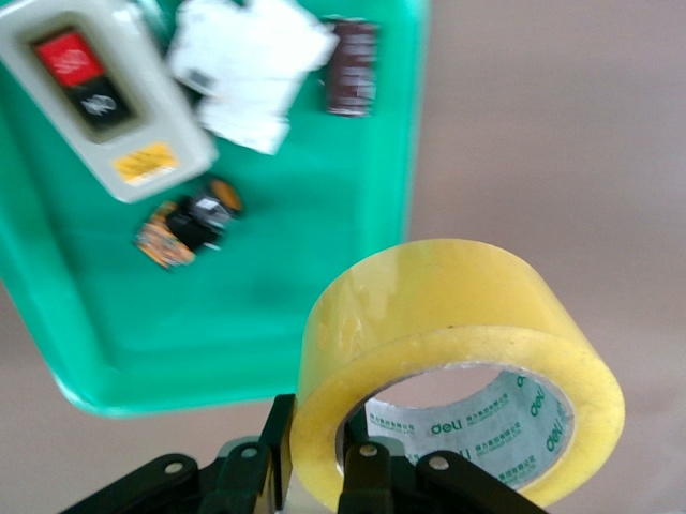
(1) 10 millimetres of clearance, enough for the red button?
Solution: no
(2) In three-dimensional space, how far apart are the red button at <68, 56> and the tape at <424, 305>? Give it in millimeters. A rough figure will do. Write numbers in words.
Solution: one hundred ninety-four millimetres
(3) Please report the distance between the lens and the red button. Give it in millimeters. A rough figure will do. Write numbers in words.
Solution: one hundred eighty-five millimetres
(4) Identify whichever of the tape and the smooth green plastic tray lies farther from the camera.
Solution: the smooth green plastic tray
